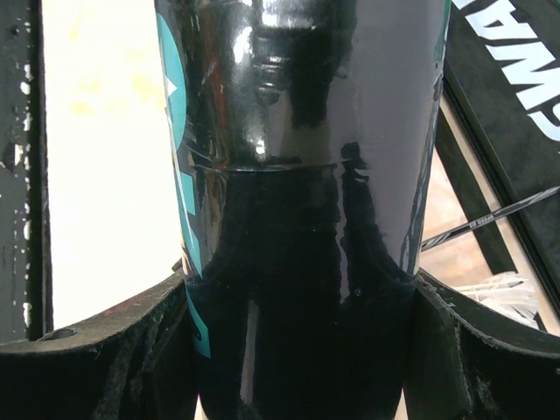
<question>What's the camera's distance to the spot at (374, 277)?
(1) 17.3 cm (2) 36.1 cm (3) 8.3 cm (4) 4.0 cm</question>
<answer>(3)</answer>
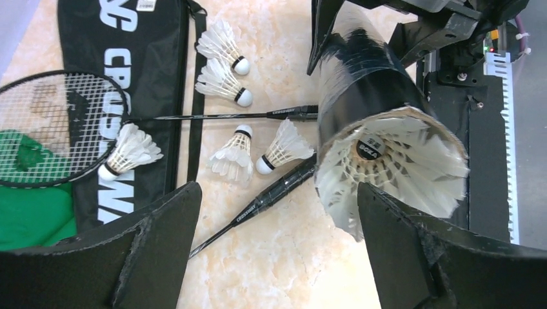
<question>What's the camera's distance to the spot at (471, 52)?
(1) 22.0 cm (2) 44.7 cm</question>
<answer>(2)</answer>
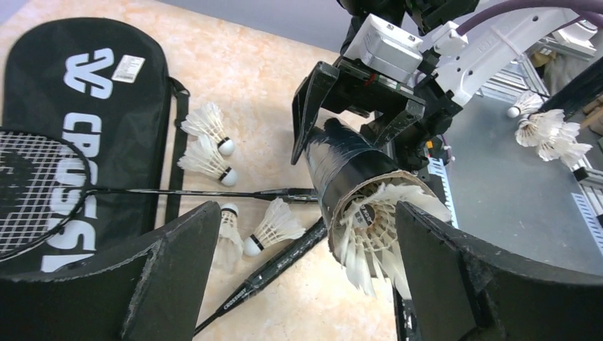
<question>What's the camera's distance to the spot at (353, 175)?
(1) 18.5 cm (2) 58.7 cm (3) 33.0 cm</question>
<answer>(1)</answer>
